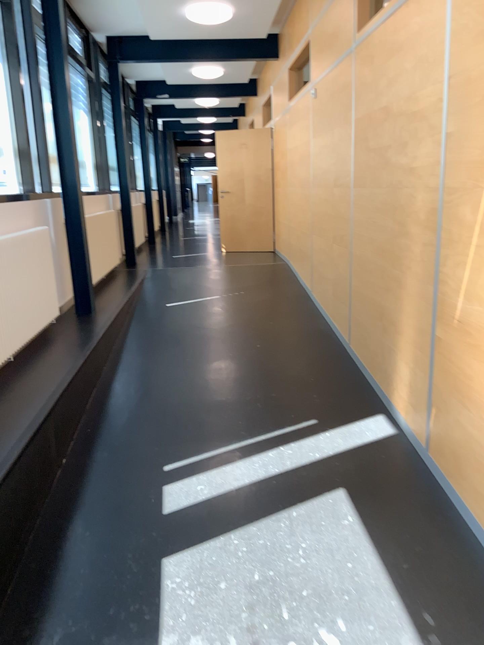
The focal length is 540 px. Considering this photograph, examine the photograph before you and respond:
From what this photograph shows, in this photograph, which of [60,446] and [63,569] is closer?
[63,569]

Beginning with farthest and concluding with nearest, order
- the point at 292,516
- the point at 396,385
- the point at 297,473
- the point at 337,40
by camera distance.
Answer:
the point at 337,40, the point at 396,385, the point at 297,473, the point at 292,516

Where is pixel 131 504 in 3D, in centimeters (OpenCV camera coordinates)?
(-55, 95, 270)

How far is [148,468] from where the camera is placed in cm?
299

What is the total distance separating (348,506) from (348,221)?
2395 millimetres

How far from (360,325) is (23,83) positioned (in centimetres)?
335

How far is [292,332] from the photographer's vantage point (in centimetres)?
499

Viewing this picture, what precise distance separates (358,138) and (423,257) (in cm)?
147

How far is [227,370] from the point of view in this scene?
4.22 meters

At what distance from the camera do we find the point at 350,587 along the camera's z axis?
7.04ft

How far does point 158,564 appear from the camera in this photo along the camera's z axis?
2.31m

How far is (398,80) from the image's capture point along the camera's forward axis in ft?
10.1

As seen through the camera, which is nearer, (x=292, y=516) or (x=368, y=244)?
(x=292, y=516)

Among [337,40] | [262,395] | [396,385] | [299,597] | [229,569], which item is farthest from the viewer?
[337,40]

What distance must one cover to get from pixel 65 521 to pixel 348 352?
267cm

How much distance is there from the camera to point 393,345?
11.0ft

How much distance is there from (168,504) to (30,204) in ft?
9.14

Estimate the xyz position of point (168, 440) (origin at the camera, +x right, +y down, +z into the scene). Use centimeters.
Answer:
(-44, 76, 325)

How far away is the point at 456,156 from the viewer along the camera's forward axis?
2393mm

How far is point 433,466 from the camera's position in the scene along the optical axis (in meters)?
2.81

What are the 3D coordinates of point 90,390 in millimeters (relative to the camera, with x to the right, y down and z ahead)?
(-1061, 531, 3791)

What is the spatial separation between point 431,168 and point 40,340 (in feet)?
9.56

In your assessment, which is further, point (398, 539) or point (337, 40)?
point (337, 40)
